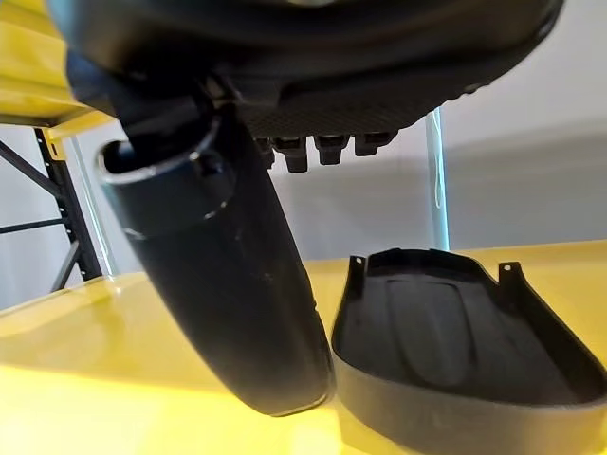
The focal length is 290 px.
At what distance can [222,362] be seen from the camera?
0.078 metres

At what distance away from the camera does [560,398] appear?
0.462 ft

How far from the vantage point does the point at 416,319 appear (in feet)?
0.760

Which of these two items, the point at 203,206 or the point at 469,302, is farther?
the point at 469,302

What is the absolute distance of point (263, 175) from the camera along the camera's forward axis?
0.202ft

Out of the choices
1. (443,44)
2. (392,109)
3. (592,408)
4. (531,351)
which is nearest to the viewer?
(443,44)

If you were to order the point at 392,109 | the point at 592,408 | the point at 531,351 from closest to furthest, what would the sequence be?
1. the point at 392,109
2. the point at 592,408
3. the point at 531,351

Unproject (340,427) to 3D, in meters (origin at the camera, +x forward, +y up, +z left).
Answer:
(0.160, -0.107, -0.021)

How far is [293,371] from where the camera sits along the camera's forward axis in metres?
0.087

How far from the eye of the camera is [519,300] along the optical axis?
21.7cm

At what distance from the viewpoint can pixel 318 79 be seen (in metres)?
0.052

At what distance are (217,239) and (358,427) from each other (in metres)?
0.135

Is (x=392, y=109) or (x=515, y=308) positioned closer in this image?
(x=392, y=109)

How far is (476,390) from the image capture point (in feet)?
0.509

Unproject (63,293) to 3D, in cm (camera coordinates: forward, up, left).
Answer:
(63.8, -12.9, 53.7)

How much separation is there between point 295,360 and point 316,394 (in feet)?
0.087

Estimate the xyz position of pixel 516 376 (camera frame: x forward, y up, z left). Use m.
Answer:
(0.160, -0.080, -0.121)

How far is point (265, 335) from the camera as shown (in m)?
0.075

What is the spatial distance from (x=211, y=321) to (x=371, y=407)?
0.105 metres

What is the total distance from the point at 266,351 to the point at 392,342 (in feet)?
0.525

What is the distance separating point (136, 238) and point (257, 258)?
0.077 feet

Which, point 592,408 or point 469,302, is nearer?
point 592,408
